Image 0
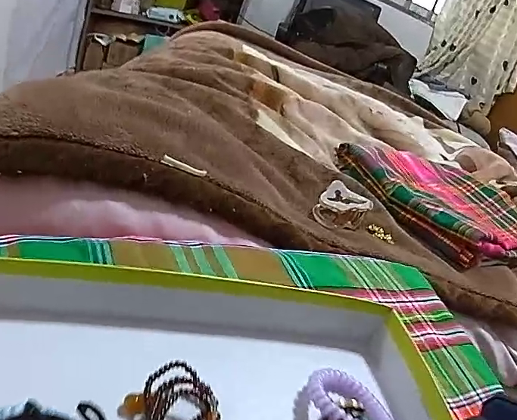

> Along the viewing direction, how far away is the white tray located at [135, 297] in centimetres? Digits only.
23.8
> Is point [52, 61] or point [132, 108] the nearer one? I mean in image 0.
point [132, 108]
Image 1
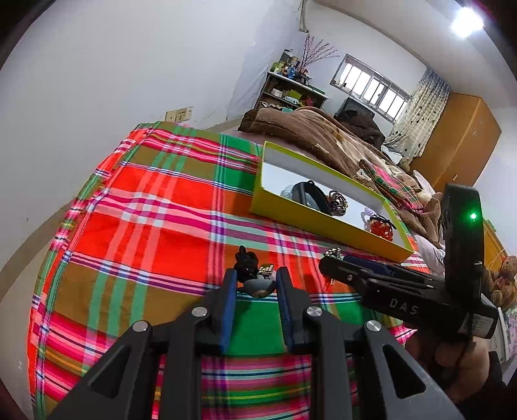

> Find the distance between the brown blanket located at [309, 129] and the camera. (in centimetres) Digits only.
53.4
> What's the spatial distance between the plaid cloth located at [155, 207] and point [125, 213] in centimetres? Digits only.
3.0
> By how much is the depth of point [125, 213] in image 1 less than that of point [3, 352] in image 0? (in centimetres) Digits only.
4.5
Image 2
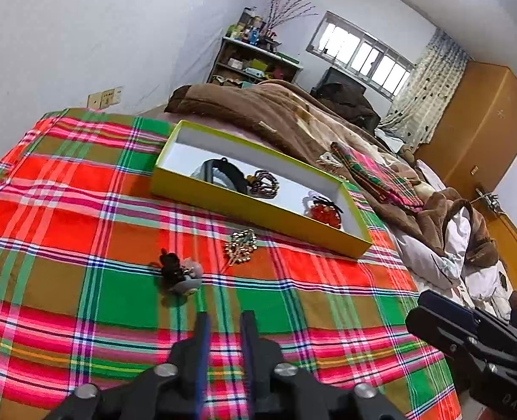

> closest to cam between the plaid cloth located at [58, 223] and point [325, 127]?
plaid cloth located at [58, 223]
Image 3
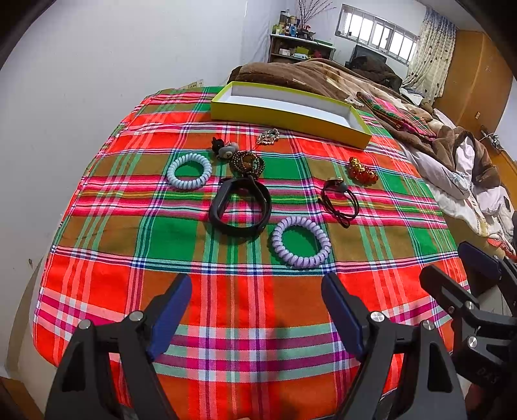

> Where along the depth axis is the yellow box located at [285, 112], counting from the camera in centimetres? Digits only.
27.1
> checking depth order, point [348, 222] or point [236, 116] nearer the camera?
point [348, 222]
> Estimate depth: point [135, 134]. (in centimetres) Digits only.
25.9
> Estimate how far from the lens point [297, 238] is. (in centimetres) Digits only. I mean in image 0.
42.5
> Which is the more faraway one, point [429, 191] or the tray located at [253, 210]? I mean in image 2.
point [429, 191]
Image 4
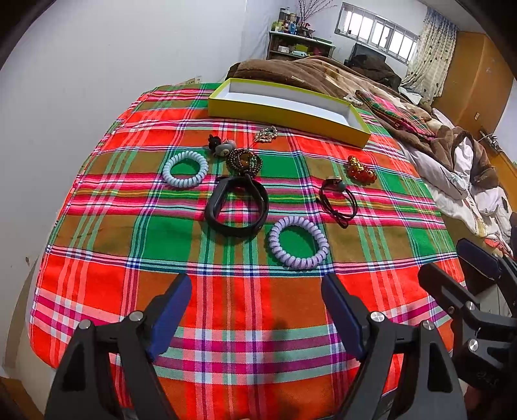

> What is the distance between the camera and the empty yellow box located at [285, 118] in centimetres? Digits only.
27.9
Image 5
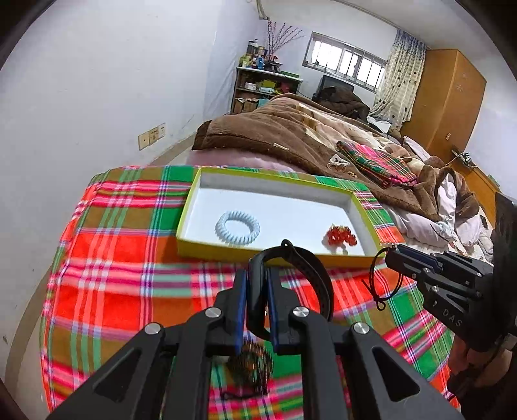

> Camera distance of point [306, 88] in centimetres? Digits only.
201.5
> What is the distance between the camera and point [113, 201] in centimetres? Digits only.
25.0
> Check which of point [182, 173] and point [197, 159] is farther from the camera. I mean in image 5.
point [197, 159]
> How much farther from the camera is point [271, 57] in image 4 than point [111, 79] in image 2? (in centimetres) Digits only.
79.5
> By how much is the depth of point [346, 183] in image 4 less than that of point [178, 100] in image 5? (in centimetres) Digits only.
84.0
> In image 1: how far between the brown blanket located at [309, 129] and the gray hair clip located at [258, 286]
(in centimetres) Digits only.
54.7
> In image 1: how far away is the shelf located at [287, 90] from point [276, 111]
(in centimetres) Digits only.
193.9
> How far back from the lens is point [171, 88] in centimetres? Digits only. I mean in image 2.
159.9
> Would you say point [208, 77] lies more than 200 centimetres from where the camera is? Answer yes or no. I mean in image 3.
No.
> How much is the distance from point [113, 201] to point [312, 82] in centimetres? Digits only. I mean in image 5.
260.1
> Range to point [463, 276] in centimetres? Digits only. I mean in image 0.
55.6
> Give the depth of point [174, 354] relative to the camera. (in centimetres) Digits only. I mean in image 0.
23.3
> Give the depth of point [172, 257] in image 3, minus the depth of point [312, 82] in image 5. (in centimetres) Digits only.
-180.5
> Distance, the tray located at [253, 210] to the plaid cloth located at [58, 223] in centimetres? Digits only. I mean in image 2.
18.9
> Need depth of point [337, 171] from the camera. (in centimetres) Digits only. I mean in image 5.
56.6
